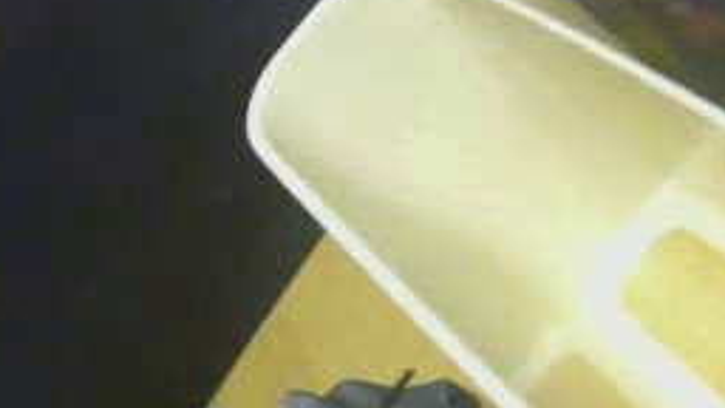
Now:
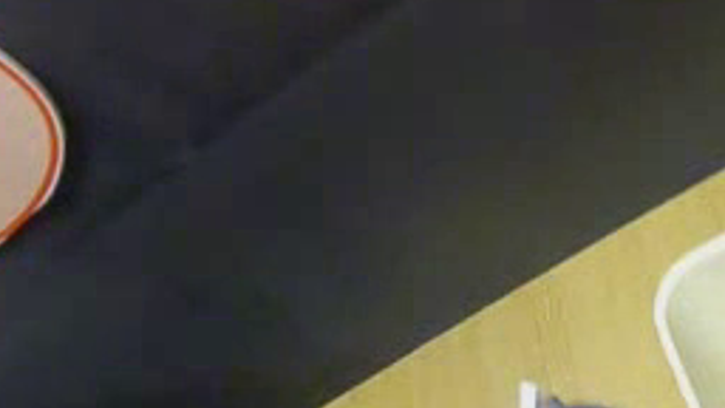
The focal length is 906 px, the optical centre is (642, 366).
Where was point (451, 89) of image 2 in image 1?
[43, 83]
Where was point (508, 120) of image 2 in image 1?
[120, 104]
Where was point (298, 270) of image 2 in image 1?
out of view
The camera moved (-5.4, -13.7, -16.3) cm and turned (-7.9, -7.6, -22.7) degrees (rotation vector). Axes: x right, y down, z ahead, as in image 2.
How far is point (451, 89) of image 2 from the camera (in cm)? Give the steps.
Match in image 1: (43, 83)
Lens distortion: too large to triangulate
Depth by eye ~ 57.4 cm
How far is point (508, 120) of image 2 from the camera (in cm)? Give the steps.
Match in image 1: (120, 104)
Lens distortion: too large to triangulate
Depth by eye ~ 61.4 cm
